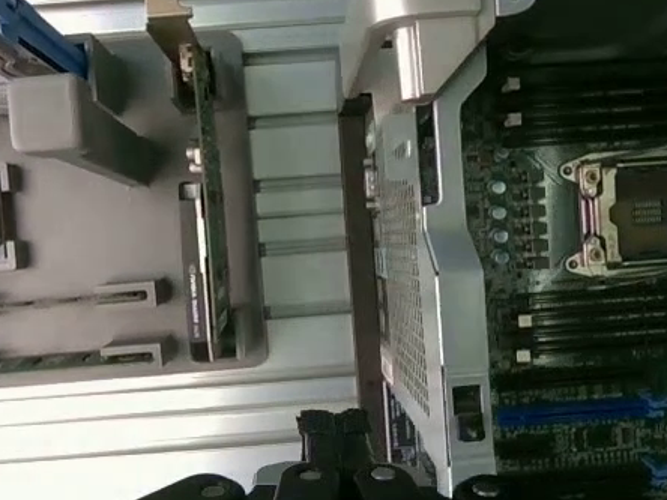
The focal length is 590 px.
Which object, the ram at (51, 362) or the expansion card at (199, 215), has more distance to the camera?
The ram.
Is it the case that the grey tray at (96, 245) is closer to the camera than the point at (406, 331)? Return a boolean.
False
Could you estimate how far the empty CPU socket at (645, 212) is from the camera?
About 36.2 centimeters.
